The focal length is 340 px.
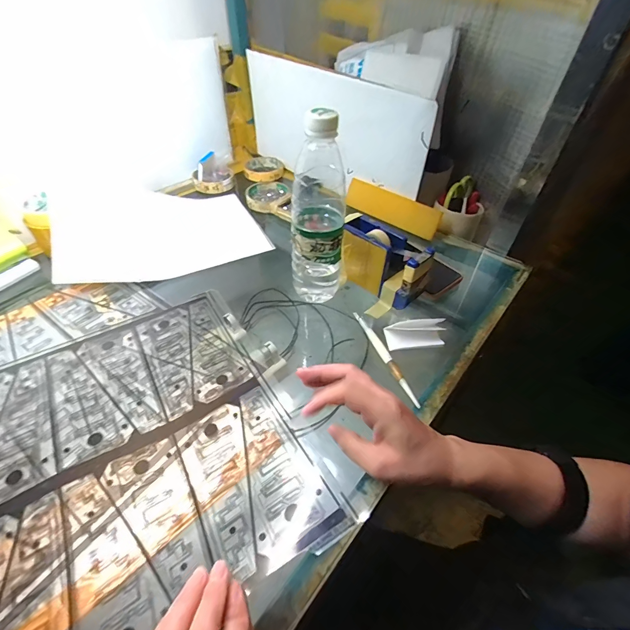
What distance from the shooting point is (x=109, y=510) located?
28.7 centimetres

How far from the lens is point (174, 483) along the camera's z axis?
0.990 ft

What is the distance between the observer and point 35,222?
51.0 cm

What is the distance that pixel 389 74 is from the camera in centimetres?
60.5

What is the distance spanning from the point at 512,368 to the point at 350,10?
35.13 inches

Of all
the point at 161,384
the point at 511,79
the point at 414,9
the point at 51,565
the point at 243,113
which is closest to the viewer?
the point at 51,565

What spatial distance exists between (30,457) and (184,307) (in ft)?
0.726

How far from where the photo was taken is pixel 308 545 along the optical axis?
0.241 meters

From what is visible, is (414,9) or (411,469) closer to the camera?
(411,469)

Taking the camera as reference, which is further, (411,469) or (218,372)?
(218,372)

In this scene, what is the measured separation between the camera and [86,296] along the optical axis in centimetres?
47.3

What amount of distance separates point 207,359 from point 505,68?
2.030ft

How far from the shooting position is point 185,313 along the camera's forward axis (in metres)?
0.452

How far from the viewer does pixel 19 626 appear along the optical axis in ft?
0.773

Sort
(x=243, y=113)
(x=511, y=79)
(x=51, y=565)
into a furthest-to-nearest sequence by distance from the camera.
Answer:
(x=243, y=113) > (x=511, y=79) > (x=51, y=565)

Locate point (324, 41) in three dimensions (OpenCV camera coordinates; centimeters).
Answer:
(2.0, -60.3, 75.0)

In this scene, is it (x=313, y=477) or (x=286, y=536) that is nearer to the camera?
(x=286, y=536)

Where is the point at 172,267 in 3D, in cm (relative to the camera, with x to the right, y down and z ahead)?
(-21.6, -7.1, 51.4)

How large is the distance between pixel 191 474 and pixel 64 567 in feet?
0.345

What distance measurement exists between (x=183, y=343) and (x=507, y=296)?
45.1 cm

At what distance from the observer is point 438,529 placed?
21.01 inches

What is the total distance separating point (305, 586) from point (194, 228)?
1.754 ft

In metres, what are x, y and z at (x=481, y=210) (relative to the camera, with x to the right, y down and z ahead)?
(0.301, -0.189, 0.617)
